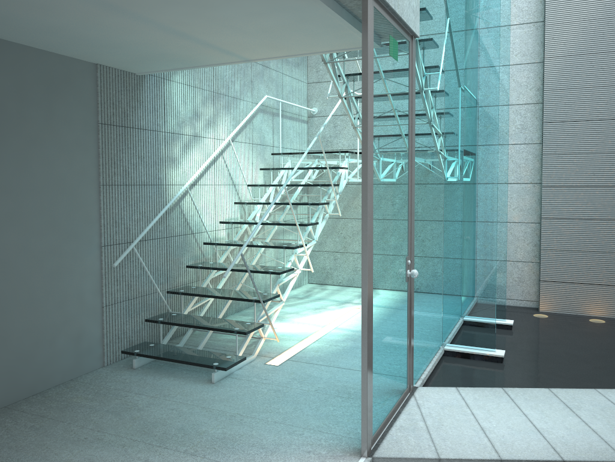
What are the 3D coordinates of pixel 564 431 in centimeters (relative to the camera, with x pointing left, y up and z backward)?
(-126, -107, -261)

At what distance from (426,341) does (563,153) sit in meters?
2.75

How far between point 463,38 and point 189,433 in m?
3.13

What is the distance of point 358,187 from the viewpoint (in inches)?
244

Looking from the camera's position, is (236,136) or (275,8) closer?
(275,8)

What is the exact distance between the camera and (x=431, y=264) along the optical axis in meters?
3.59

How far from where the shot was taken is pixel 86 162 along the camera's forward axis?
341 cm

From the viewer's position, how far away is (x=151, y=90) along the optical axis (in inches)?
154

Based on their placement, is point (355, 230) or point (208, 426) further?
point (355, 230)

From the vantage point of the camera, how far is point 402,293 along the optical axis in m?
2.92

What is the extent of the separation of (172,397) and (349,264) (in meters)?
3.51

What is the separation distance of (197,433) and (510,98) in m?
4.49

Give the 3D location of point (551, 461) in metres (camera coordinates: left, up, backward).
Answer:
(-1.07, -1.09, -2.34)

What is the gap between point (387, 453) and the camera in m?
2.40

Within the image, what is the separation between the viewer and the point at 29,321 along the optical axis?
306cm

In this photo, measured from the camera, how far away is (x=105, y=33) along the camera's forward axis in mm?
2777

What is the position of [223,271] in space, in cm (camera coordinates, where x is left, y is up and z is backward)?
(70, -49, -445)

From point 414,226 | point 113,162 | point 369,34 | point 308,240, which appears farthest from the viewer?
point 308,240

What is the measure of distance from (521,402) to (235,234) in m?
2.89

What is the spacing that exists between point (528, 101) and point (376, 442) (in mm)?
4120

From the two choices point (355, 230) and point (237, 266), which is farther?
point (355, 230)

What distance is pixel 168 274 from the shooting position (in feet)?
13.6

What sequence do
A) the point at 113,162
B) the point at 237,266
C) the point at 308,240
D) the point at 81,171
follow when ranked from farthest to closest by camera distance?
the point at 308,240 → the point at 237,266 → the point at 113,162 → the point at 81,171
